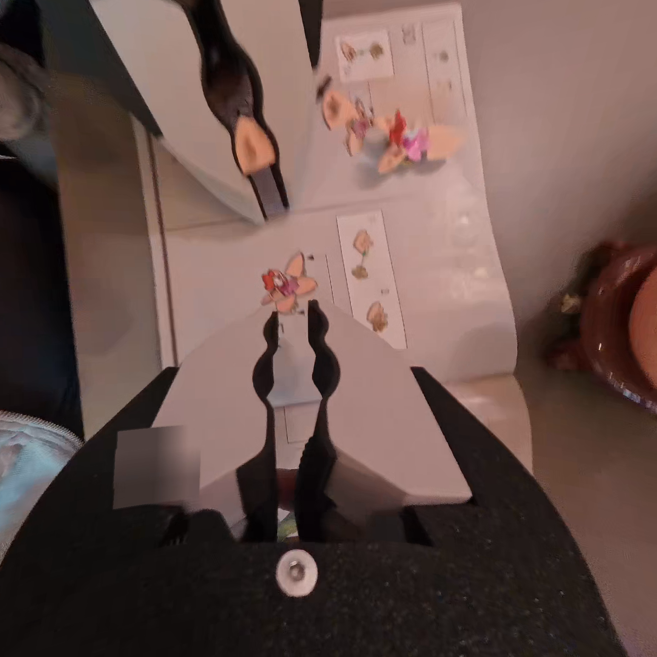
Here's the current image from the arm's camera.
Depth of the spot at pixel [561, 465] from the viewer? Depth: 188mm.
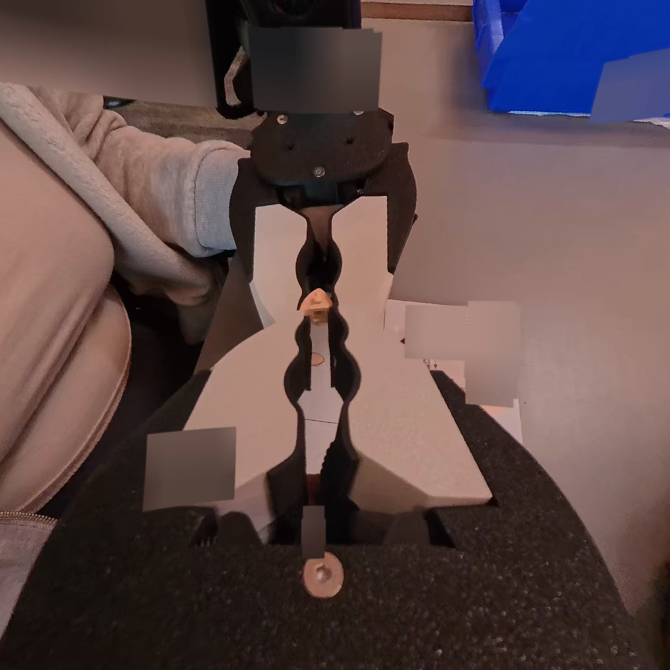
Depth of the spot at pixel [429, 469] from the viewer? Depth: 69mm.
